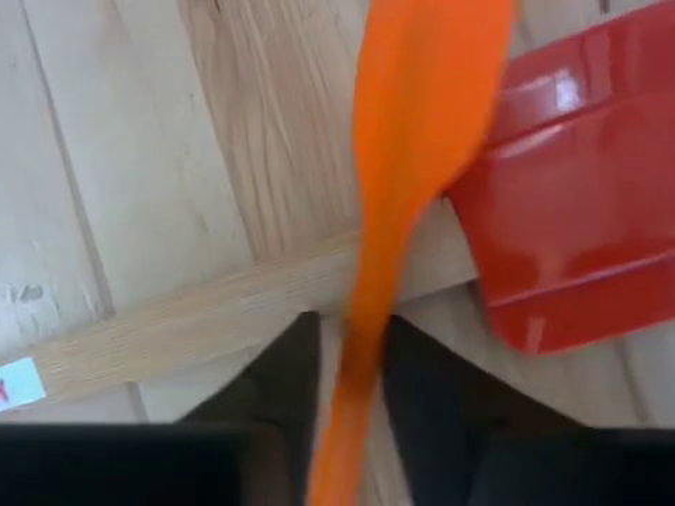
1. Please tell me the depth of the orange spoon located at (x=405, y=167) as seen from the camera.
86 millimeters
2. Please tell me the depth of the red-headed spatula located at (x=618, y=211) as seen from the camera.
90 millimeters
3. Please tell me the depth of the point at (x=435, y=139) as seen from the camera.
83 millimeters
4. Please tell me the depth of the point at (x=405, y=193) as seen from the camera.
86 millimeters
